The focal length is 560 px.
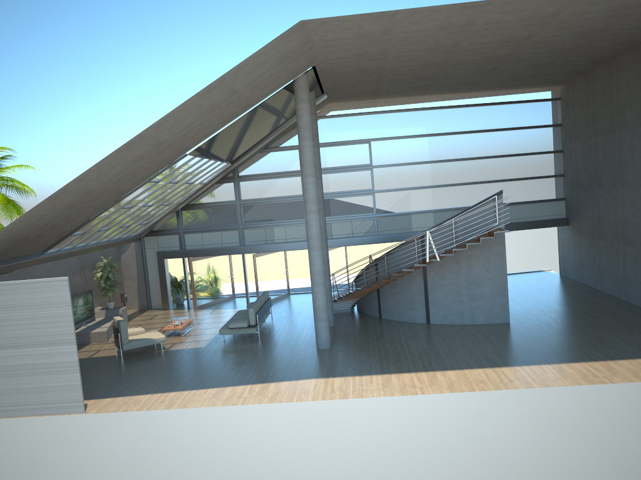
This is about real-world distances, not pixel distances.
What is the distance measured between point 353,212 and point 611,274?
866 centimetres

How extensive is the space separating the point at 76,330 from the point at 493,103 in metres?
16.3

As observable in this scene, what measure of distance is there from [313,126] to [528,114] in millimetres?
9114

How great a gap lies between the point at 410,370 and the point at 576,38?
8.79 metres

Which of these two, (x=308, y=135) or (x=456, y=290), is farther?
(x=456, y=290)

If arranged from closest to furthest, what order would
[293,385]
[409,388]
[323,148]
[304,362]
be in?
[409,388] < [293,385] < [304,362] < [323,148]

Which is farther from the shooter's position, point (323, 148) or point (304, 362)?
point (323, 148)

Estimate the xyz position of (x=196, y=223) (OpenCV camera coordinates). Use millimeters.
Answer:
(-4694, -627, 20972)

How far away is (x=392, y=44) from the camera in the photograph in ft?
40.3

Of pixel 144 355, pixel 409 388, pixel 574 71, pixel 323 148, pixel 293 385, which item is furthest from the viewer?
pixel 323 148

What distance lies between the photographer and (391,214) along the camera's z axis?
2021 centimetres

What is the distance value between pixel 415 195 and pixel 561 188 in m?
5.61

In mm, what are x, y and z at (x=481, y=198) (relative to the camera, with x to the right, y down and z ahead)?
(5963, -1540, 20534)

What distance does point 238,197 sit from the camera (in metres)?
20.5

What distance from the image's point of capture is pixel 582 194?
19164 millimetres

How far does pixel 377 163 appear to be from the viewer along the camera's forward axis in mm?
20079

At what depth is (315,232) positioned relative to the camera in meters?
14.0

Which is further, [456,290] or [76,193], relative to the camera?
[456,290]

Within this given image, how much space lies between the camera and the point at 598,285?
18.5 meters

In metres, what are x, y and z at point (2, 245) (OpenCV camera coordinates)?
(-6.78, 0.13, 11.83)

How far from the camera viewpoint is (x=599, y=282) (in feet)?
60.2

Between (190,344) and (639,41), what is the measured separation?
47.3ft

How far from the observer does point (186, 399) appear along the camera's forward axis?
1140cm
